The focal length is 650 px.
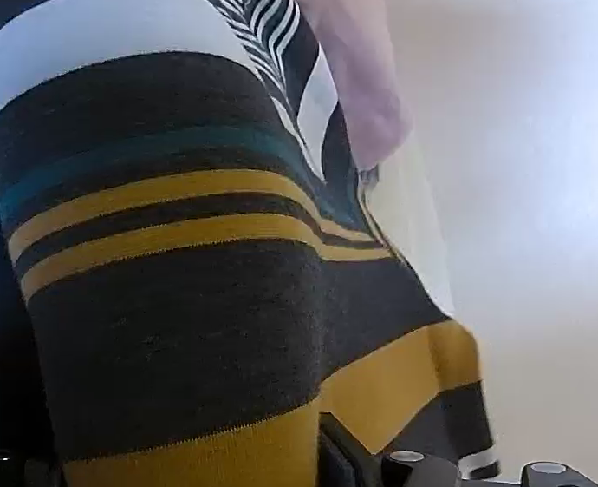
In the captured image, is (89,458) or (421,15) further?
(421,15)

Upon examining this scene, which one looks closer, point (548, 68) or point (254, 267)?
point (254, 267)

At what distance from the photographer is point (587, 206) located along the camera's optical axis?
0.743 meters

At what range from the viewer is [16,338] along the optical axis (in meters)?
0.141

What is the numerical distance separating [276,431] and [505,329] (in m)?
0.648

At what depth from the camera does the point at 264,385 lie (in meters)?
0.087

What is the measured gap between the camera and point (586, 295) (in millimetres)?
670

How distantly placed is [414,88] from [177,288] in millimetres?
985

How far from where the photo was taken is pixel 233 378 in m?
0.085

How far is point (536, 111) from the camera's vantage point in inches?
34.58

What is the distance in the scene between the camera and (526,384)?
0.638m

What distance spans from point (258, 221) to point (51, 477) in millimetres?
47

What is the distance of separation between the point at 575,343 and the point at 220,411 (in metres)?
0.639

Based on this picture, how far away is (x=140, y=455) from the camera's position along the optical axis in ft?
0.272

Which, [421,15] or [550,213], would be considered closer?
[550,213]

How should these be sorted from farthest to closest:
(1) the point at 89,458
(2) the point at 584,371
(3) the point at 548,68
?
1. (3) the point at 548,68
2. (2) the point at 584,371
3. (1) the point at 89,458

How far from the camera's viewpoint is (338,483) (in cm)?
9.1

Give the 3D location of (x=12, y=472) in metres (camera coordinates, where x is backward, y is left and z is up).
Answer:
(-0.080, 0.039, -0.032)

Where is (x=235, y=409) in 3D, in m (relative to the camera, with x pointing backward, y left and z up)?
(-0.085, 0.008, -0.022)

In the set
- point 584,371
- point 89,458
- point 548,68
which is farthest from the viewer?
point 548,68

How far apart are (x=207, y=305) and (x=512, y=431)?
0.600 meters

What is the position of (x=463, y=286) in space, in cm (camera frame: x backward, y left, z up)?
(-74.4, -19.4, -4.9)

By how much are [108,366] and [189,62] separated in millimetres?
46
